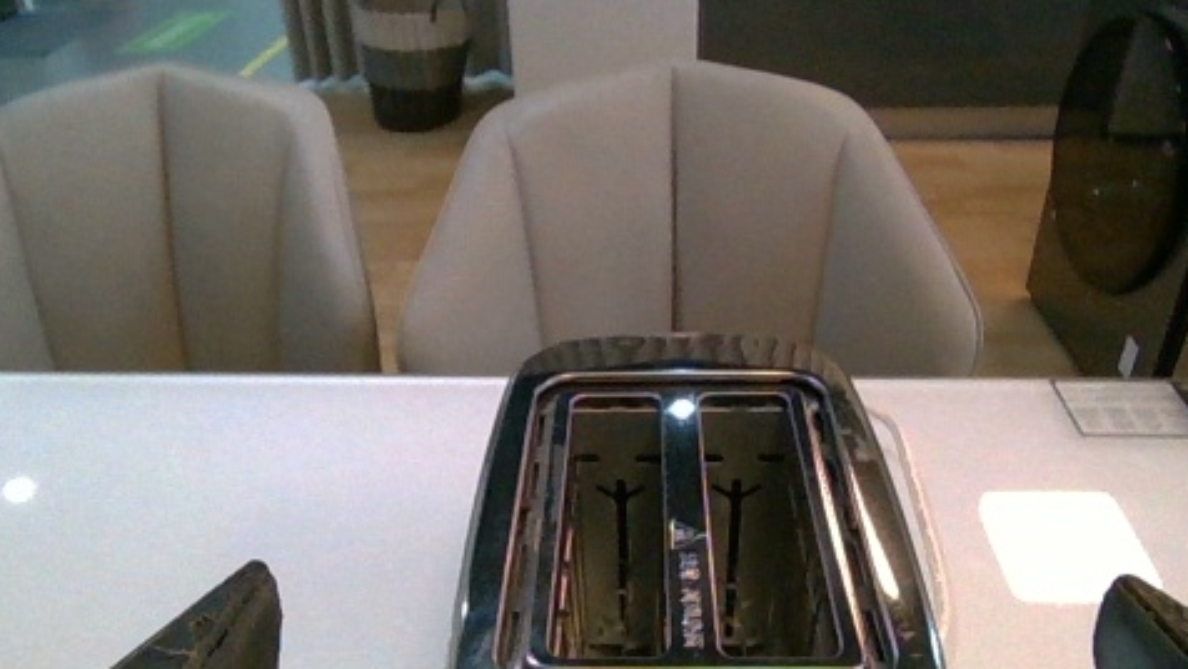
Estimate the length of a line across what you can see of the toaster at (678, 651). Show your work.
Physical size: about 15.0 cm
Opposite edges: (450, 651), (939, 651)
Size in pixels = 939 - 450 = 489 px
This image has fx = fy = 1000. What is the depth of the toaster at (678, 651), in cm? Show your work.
Distance = focal length * physical size / size in pixels = 1000 * 15.0 / 489 = 30.7 cm
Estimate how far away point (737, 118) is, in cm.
88.2
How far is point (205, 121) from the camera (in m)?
0.941
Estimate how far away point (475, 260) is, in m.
0.857
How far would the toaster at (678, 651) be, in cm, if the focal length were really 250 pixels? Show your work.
Distance = focal length * physical size / size in pixels = 250 * 15.0 / 489 = 7.7 cm
